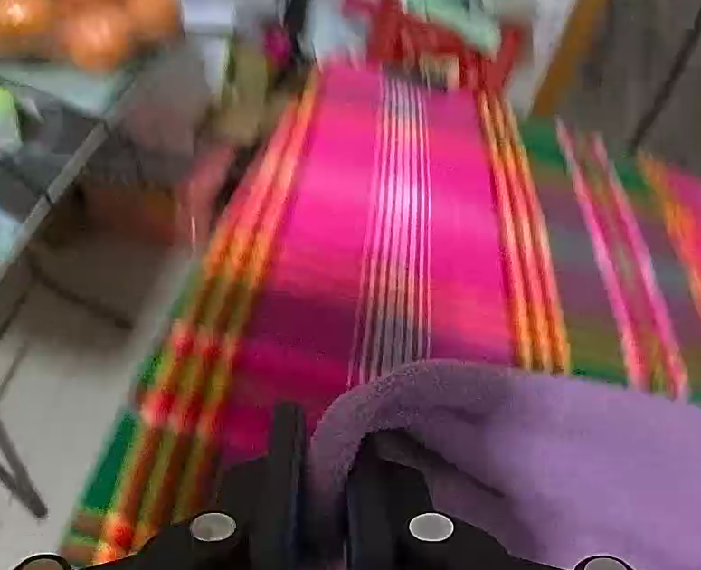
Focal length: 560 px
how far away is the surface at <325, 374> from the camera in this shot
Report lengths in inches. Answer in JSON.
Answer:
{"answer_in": 8.5}
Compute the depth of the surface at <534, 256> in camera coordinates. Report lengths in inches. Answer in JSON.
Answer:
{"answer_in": 11.5}
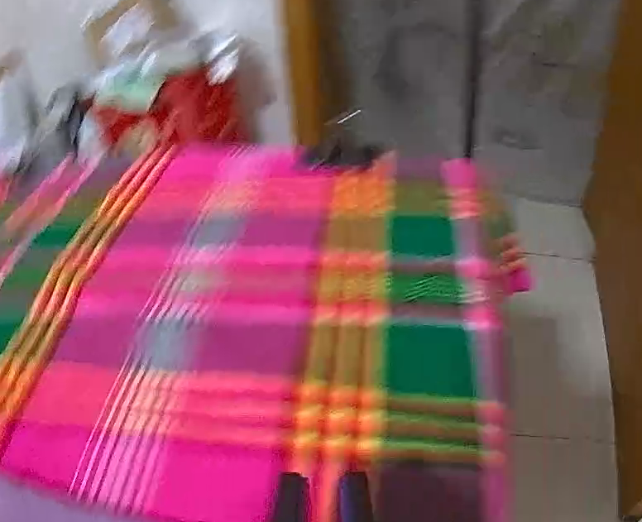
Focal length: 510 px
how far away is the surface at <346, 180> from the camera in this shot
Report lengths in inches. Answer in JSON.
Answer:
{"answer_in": 11.1}
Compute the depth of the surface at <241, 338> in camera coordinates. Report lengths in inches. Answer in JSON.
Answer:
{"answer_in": 7.6}
